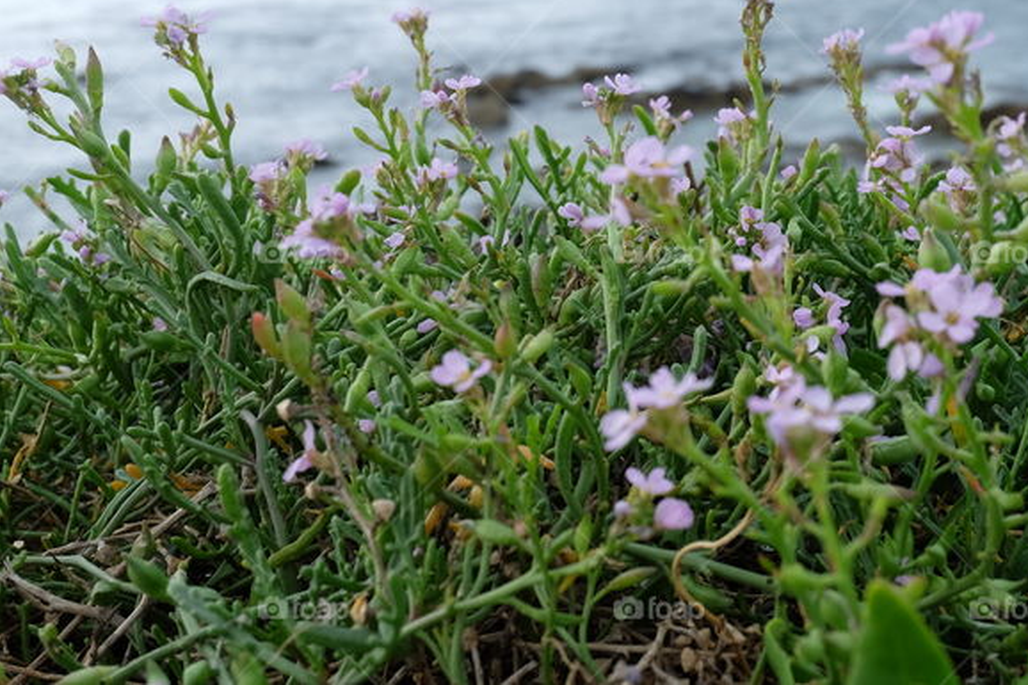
Prompt: What's the spatial distance between the flower cluster seen at [804, 415] and the surface at [180, 479]?
Response: Roughly 0.169 metres in a straight line.

Prompt: distance from camera to the flower cluster seen at [804, 415]?
Response: Roughly 0.467 metres.

Prompt: What distance is the surface at [20, 383] from the camera at?
Response: 0.490 metres from the camera.

Prompt: Depth of the surface at [180, 479] from the viewer?
Response: I'd say 0.486 metres.

